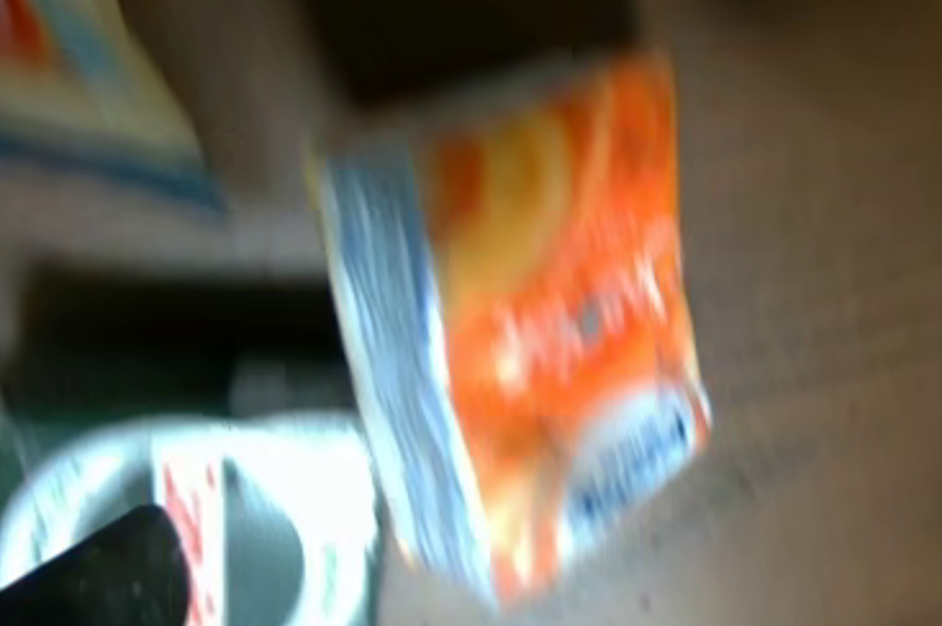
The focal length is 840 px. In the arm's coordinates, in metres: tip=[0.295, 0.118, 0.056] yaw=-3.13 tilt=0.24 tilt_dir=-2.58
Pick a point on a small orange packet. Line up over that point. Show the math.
Small orange packet: pixel (519, 314)
Going straight down, the gripper lands at: (525, 438)
Error right in the image ~ -0.001 m
Error up in the image ~ 0.019 m
Image right, in the arm's axes = (cos(yaw), sin(yaw)) = (cos(-3.13), sin(-3.13)) = (-1.000, -0.012)
Image up, in the arm's axes = (-sin(yaw), cos(yaw)) = (0.012, -1.000)
Move = error right * image right + error up * image up = -0.001 * (-1.000, -0.012) + 0.019 * (0.012, -1.000) = (0.001, -0.019) m
Target = tip + move = (0.295, 0.118) + (0.001, -0.019) = (0.296, 0.099) m
Distance to move = sqrt(0.001**2 + (-0.019)**2) = 0.019 m
Lined up before the move (within 0.02 m)? 0.019 < 0.02, so yes
